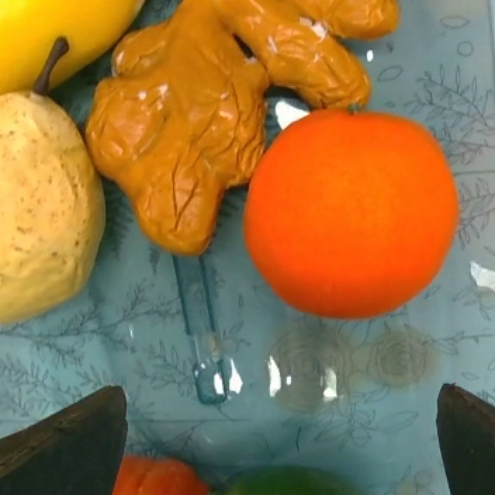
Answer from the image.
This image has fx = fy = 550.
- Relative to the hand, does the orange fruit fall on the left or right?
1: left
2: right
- 2
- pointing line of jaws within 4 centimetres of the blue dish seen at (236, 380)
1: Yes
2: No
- 2
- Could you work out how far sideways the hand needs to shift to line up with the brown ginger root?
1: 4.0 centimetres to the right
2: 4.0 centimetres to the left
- 2
